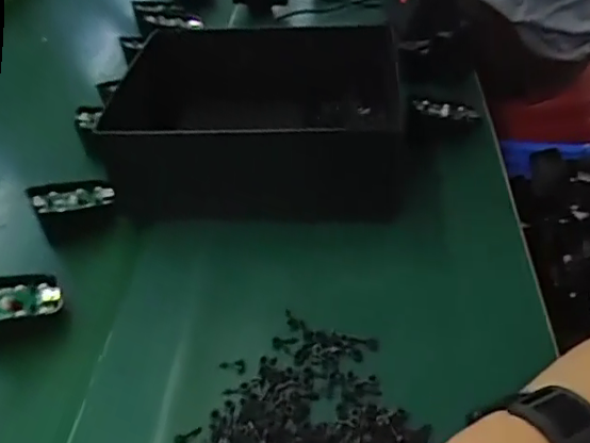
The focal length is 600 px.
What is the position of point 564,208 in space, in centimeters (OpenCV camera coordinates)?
(32.1, -1.6, 71.9)

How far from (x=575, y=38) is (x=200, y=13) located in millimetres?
554

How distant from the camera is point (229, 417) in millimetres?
361

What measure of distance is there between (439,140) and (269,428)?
0.290 m

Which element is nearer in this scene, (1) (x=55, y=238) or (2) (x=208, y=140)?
(2) (x=208, y=140)

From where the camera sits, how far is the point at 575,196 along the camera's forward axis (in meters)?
0.726

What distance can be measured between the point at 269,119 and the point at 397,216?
16.6cm

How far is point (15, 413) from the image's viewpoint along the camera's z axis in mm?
392

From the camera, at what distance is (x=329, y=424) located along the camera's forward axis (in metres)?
0.358

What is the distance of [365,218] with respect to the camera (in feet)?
1.600

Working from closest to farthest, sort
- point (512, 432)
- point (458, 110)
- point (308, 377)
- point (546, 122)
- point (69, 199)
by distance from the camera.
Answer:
point (512, 432), point (308, 377), point (69, 199), point (458, 110), point (546, 122)

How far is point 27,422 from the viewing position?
391 millimetres

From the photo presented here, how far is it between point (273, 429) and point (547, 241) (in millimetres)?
469

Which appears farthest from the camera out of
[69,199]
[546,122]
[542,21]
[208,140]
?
[546,122]

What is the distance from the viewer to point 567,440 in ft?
0.859

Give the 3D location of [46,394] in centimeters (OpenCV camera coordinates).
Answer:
(-16.5, 11.5, 40.1)

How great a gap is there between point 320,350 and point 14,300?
211 millimetres

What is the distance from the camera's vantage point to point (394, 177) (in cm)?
47.9

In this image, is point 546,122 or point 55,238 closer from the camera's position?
point 55,238

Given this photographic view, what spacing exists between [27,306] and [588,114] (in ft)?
3.215

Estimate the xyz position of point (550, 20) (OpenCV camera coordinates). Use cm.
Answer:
(36.8, -29.0, 87.3)

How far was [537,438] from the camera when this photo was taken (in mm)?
262

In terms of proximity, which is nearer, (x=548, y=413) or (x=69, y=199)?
(x=548, y=413)
